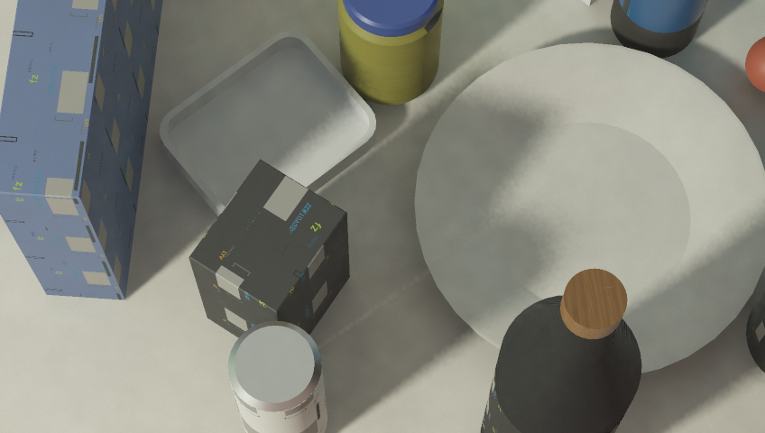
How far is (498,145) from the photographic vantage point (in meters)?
1.18

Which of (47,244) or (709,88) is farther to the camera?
(709,88)

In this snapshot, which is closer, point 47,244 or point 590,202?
point 47,244

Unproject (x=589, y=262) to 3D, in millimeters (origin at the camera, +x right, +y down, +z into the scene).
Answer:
(135, 30, 1159)

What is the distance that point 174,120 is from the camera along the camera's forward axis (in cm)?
118.2

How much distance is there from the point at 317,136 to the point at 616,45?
0.686 ft

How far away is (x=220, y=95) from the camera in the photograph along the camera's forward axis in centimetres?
119.9

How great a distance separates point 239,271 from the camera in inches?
40.53

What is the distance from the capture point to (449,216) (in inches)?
45.59

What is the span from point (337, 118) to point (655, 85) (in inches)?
8.39

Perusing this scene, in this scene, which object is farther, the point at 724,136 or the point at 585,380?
the point at 724,136

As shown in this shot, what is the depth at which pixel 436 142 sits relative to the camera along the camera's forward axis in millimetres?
1167

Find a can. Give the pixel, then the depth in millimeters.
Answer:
(278, 380), 997 millimeters

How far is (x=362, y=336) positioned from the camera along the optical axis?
3.757 feet

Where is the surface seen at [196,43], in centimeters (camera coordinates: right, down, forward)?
(-12.7, -11.8, 121.5)

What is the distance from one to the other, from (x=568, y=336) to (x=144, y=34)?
16.66 inches

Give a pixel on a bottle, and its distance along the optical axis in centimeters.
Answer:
[566, 363], 89.4 centimeters

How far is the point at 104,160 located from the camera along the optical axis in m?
1.04

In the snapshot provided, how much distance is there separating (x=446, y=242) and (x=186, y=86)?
0.690 feet
